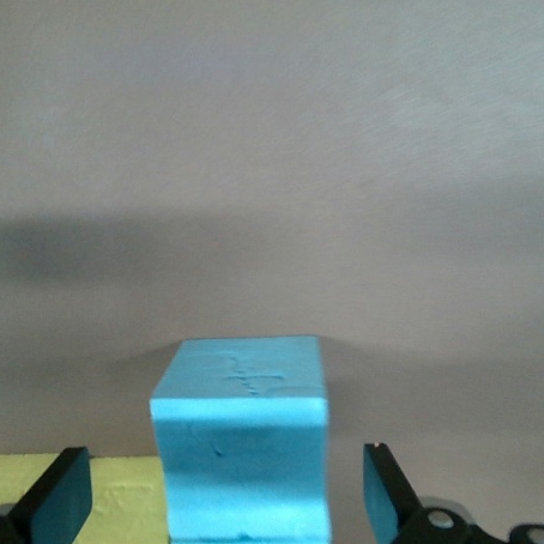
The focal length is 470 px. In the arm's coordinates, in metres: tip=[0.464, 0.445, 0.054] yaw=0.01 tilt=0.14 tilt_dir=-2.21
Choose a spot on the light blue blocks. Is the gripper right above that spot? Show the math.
Light blue blocks: at (241, 454)
Going straight down, the gripper lands at: (229, 448)
Error right in the image: about 0.004 m
Error up in the image: about -0.003 m
Image right, in the arm's axes = (cos(yaw), sin(yaw)) = (cos(0.01), sin(0.01)) = (1.000, 0.010)
Image up, in the arm's axes = (-sin(yaw), cos(yaw)) = (-0.010, 1.000)
Move = error right * image right + error up * image up = 0.004 * (1.000, 0.010) + (-0.003) * (-0.010, 1.000) = (0.004, -0.003) m
Target = tip + move = (0.464, 0.445) + (0.004, -0.003) = (0.468, 0.442) m
Length of the move = sqrt(0.004^2 + (-0.003)^2) = 0.005 m
Lined up (within 0.02 m)? 0.005 < 0.02, so yes
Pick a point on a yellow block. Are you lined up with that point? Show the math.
Yellow block: at (112, 514)
Going straight down, the gripper lands at: (229, 448)
Error right in the image: about -0.054 m
Error up in the image: about -0.046 m
Image right, in the arm's axes = (cos(yaw), sin(yaw)) = (cos(0.01), sin(0.01)) = (1.000, 0.010)
Image up, in the arm's axes = (-sin(yaw), cos(yaw)) = (-0.010, 1.000)
Move = error right * image right + error up * image up = -0.054 * (1.000, 0.010) + (-0.046) * (-0.010, 1.000) = (-0.054, -0.047) m
Target = tip + move = (0.464, 0.445) + (-0.054, -0.047) = (0.410, 0.398) m
Length of the move = sqrt((-0.054)^2 + (-0.047)^2) = 0.072 m
Lined up (within 0.02 m)? 0.072 >= 0.02, so no
